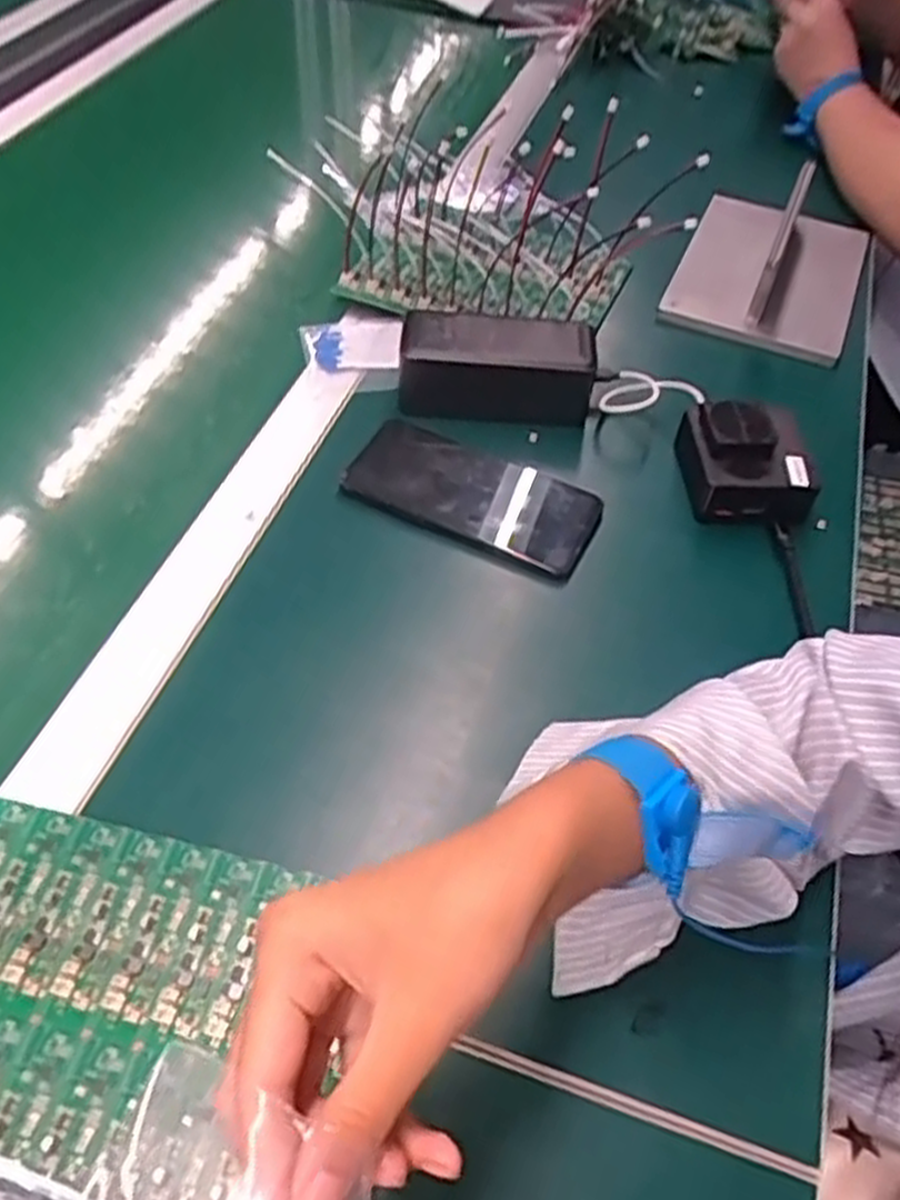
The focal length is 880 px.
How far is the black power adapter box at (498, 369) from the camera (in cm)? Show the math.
Opposite edges: (400, 361), (596, 375)
True span ~ 13.2 cm
Span in pixels = sqrt((596 - 400)**2 + (375 - 361)**2) = 196 px
Depth = focal length * true span / span in pixels = 880 * 13.2 / 196 = 59.3 cm
